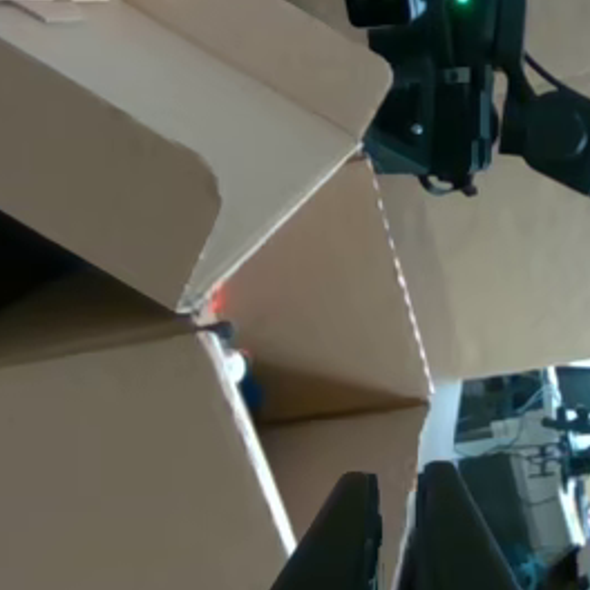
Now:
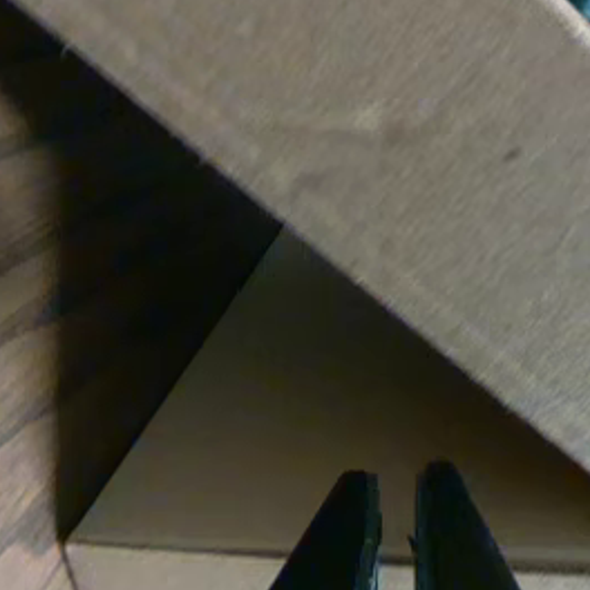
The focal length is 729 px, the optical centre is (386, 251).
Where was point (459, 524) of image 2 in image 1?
on the gripper
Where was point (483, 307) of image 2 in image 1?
out of view
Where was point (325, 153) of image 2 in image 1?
out of view
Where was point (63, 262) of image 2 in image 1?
out of view
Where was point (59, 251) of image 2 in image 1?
out of view
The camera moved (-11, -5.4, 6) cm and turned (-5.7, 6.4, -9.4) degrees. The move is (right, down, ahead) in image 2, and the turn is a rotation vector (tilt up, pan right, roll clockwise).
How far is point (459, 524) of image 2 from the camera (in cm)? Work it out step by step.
Same point in image 1: it moves with the camera, so can't triangulate
Depth ≈ 7.6 cm
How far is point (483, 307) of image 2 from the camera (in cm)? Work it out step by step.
Same point in image 1: out of view, so can't triangulate
Depth ≈ 8.5 cm
